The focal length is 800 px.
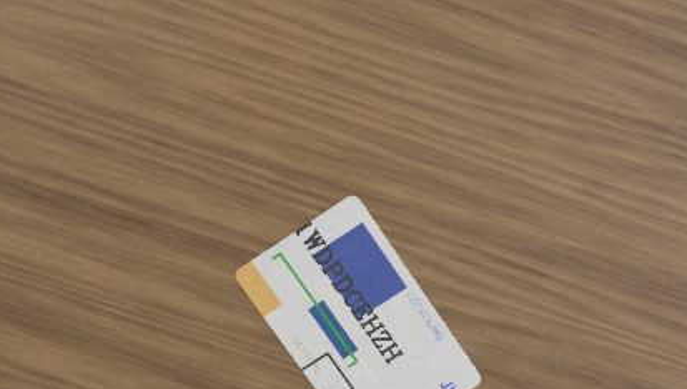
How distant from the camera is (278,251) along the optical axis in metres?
0.295

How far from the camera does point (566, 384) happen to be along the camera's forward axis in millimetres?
296

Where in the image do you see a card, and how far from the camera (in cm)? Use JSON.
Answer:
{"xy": [358, 324], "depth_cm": 29.8}

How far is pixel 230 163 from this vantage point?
0.959ft

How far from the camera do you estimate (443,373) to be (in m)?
0.298

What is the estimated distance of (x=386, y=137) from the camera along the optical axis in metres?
0.286

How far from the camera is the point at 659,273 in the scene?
28.6 cm

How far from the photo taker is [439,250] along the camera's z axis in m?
0.291
